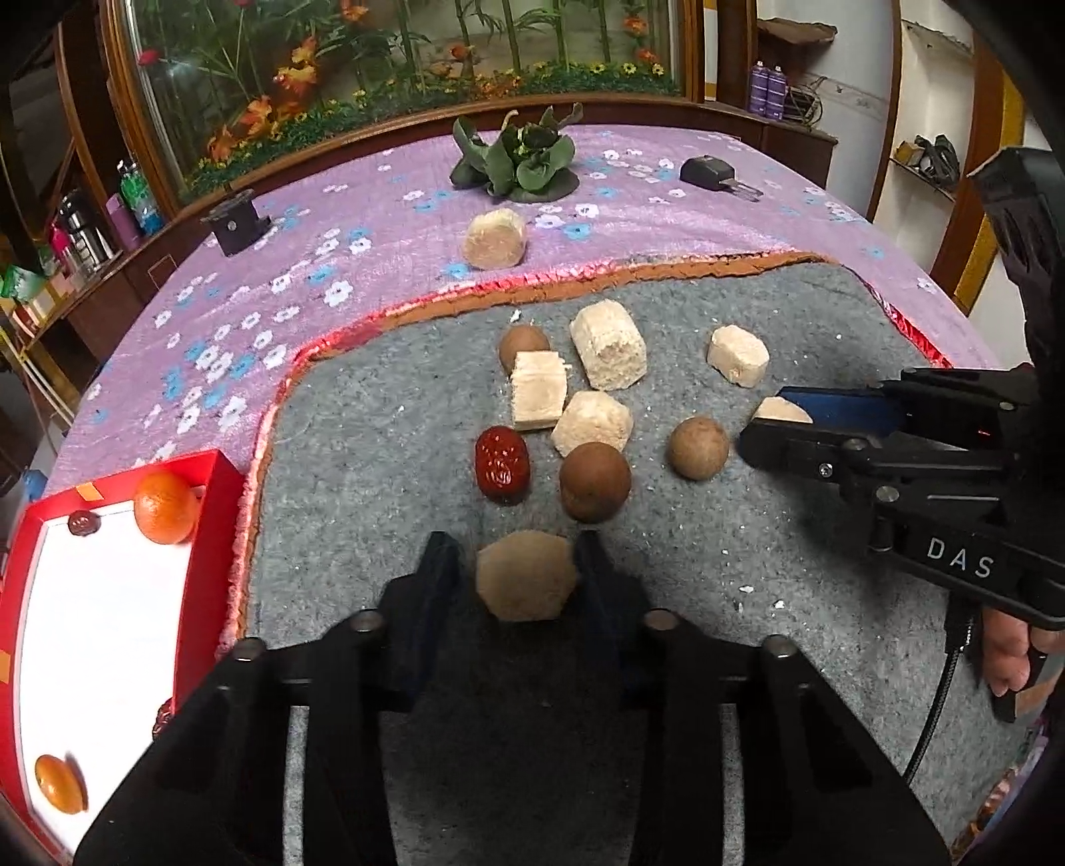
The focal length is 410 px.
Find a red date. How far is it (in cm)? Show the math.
Location: (503, 464)
Endpoints: (502, 426), (502, 504)
Apparent size = 504 - 426 = 78 px
Real size ~ 2.7 cm
Distance = focal length * real size / apparent size = 410 * 2.7 / 78 = 14.2 cm
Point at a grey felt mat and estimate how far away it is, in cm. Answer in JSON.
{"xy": [399, 466], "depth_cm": 15.4}
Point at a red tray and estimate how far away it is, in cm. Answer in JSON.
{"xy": [220, 533], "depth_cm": 12.9}
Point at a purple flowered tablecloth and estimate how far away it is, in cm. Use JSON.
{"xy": [279, 280], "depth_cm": 27.8}
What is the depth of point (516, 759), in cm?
8.9
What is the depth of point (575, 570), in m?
0.11
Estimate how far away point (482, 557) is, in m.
0.11
